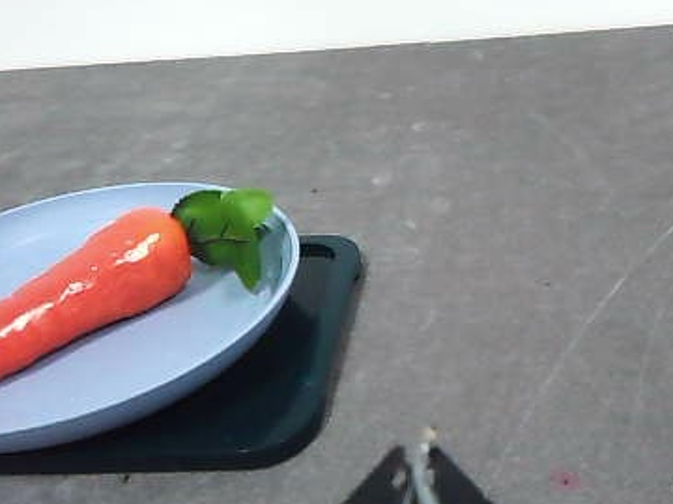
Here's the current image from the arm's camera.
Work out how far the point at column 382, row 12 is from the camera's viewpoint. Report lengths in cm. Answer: approximately 72.3 cm
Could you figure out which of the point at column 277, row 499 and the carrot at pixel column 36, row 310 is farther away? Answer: the carrot at pixel column 36, row 310
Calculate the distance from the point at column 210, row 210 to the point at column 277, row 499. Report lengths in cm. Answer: approximately 14.6 cm
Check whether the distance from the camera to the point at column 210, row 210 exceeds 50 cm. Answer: nope
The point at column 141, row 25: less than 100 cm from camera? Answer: yep
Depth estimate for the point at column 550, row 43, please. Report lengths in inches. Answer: approximately 27.1 in
